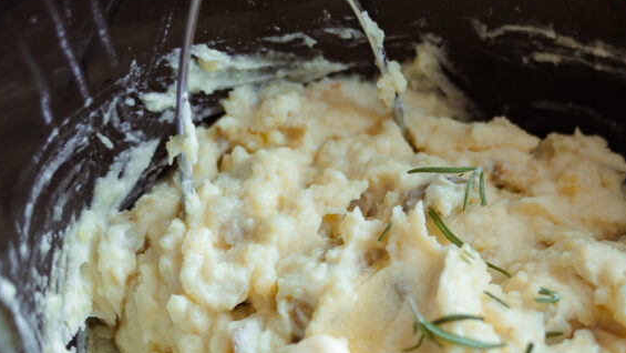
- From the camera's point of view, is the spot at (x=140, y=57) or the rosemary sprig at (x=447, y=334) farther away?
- the spot at (x=140, y=57)
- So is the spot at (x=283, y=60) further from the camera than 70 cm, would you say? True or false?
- false
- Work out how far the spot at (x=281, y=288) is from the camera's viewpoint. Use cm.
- 44 cm
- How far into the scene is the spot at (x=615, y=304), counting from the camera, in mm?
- 424 mm
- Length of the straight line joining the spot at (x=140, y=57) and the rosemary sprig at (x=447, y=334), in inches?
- 6 in
